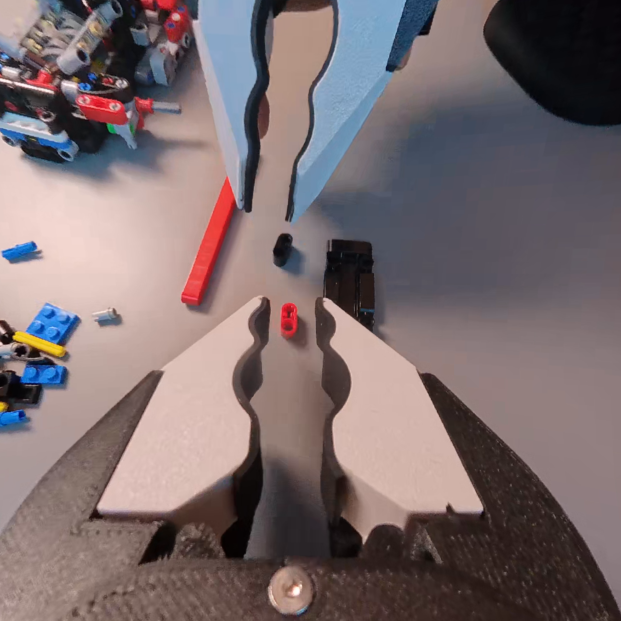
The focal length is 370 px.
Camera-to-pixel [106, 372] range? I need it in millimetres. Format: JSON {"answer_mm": 159}
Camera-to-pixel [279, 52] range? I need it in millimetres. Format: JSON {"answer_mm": 259}
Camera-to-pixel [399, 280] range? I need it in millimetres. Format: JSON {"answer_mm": 194}
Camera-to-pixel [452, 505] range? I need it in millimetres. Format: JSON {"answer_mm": 64}
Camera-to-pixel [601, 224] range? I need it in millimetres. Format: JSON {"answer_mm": 221}
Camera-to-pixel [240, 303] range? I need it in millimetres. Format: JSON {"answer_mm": 180}
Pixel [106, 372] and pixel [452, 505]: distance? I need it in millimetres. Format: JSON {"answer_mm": 151}
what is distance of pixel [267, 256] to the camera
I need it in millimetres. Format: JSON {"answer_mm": 193}
